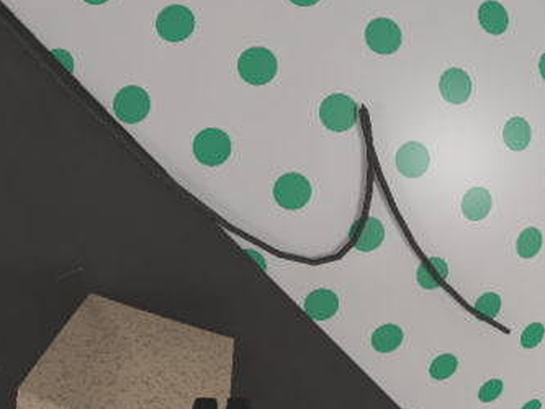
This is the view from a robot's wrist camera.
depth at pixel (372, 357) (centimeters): 25.9
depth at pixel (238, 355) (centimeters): 25.3
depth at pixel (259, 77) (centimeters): 22.3
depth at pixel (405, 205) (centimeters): 24.0
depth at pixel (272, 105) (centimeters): 22.7
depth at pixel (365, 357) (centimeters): 25.9
